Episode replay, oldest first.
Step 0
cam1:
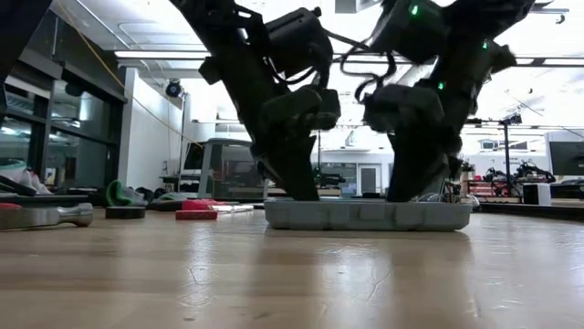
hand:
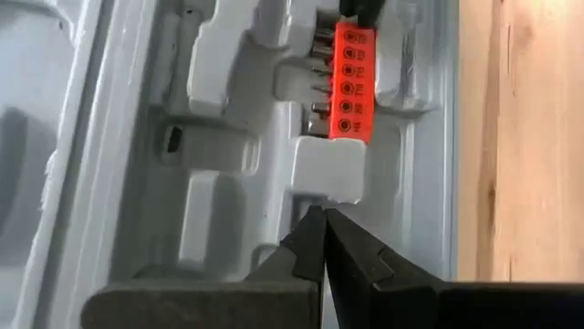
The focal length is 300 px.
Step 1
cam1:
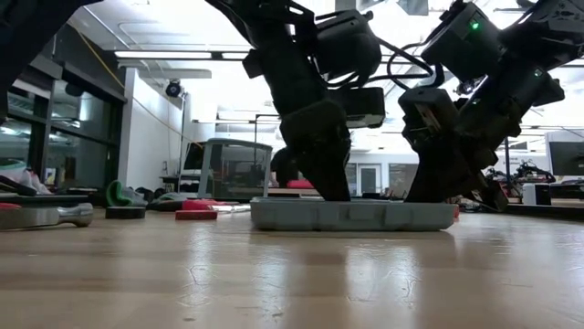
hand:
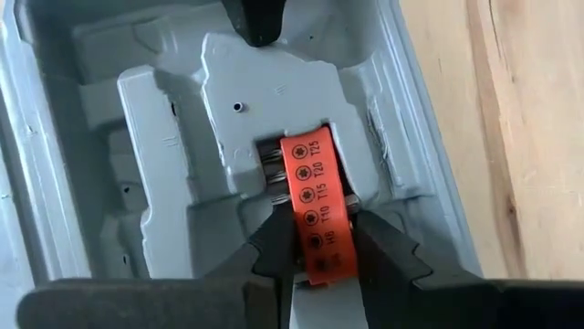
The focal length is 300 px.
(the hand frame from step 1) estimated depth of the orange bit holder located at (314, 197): 85 millimetres
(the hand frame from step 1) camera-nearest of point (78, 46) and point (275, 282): point (275, 282)
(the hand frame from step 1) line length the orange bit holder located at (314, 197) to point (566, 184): 96 millimetres
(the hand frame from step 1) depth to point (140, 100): 79 millimetres
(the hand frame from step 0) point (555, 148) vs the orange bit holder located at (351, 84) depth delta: 40 millimetres
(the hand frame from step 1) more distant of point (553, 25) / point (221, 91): point (553, 25)
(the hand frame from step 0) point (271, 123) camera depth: 115 millimetres
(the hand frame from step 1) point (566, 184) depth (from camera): 107 millimetres
